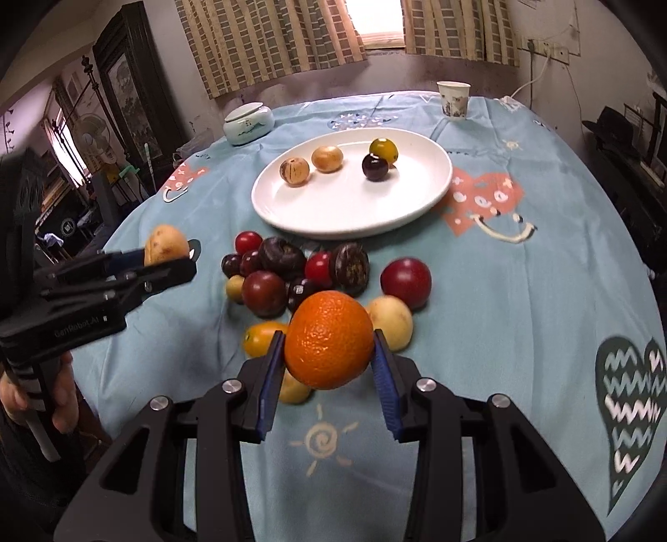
Operator: Nearer to camera: the spot at (369, 485), or the spot at (304, 201)?
Robot: The spot at (369, 485).
Operator: Does the spot at (160, 114) lie farther from the camera than the spot at (139, 234)?
Robot: Yes.
Operator: Compute the depth of the spot at (393, 299) in camera coordinates.
Robot: 6.8 in.
Operator: Who's closer to the camera, the spot at (229, 96) or the spot at (501, 267)?
Robot: The spot at (501, 267).
Operator: If I drew a straight line from the spot at (229, 96) to the spot at (501, 267), how long would it be?
Robot: 62.0 in.
